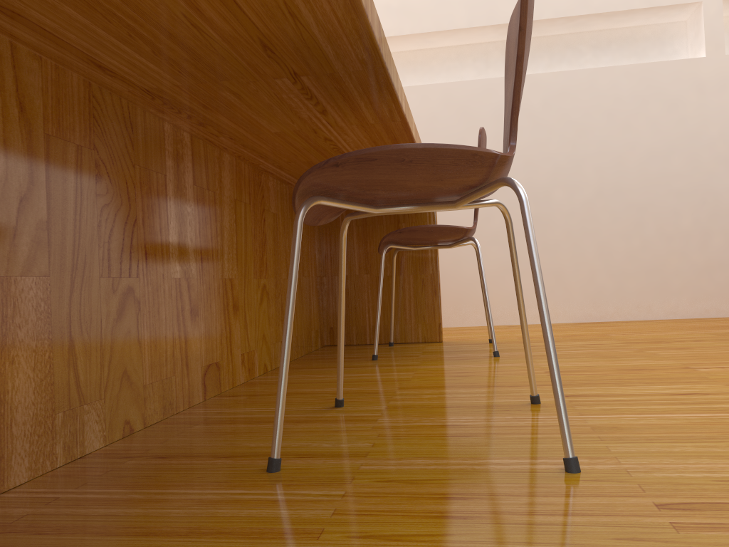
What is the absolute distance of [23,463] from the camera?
786 millimetres

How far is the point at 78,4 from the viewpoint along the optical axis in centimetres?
71

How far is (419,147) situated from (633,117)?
2.58 meters

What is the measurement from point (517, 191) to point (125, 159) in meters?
0.66

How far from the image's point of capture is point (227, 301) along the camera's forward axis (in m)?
1.47

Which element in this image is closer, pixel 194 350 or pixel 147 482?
pixel 147 482

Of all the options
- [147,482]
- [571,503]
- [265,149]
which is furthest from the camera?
[265,149]

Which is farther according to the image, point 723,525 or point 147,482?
point 147,482

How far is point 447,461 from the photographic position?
79 centimetres

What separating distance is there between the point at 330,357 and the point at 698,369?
1057mm

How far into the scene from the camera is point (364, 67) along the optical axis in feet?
3.16

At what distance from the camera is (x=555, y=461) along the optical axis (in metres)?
0.77

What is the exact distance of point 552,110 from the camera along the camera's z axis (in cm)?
304

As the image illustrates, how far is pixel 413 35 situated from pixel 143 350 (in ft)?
8.38

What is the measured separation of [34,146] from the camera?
84cm

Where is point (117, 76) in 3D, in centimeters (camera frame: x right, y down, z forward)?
(-37, -30, 95)

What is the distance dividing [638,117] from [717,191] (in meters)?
0.50

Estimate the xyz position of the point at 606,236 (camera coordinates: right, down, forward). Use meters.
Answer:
(1.15, -0.17, 2.99)

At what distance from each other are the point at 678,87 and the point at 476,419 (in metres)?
2.56

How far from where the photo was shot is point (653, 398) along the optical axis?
3.69 ft

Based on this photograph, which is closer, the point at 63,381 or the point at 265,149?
the point at 63,381

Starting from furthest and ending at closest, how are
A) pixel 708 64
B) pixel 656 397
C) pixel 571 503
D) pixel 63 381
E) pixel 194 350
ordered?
pixel 708 64 → pixel 194 350 → pixel 656 397 → pixel 63 381 → pixel 571 503

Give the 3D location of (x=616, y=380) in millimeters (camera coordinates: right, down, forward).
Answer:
(531, 226, 1329)
